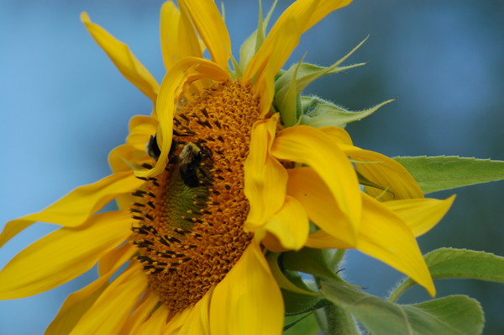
In reality, the curled petal seen at (263, 176) is 1.3 centimetres wide.
The true length of the flower disc seen at (198, 198), not its pixel size, is 8.1 centimetres.
The range from the camera to the yellow petal seen at (172, 99) is 38.1 centimetres.
A string stretched from the yellow petal seen at (172, 99) to the curled petal seen at (263, 176) would measure 5.1 centimetres.
